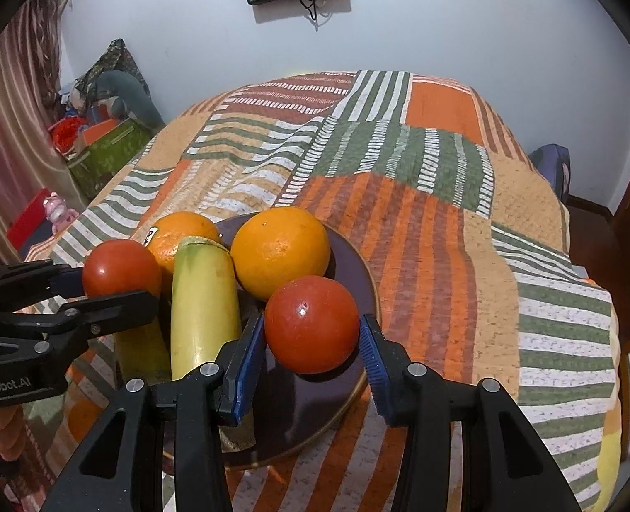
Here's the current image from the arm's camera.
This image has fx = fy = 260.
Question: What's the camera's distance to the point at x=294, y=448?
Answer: 90 mm, roughly.

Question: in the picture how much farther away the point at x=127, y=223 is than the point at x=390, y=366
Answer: By about 204 mm.

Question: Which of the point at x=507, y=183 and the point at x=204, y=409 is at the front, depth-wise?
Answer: The point at x=204, y=409.

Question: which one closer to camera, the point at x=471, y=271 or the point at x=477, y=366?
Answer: Should be the point at x=477, y=366.

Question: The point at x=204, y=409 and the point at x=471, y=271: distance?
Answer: Close to 174 mm.

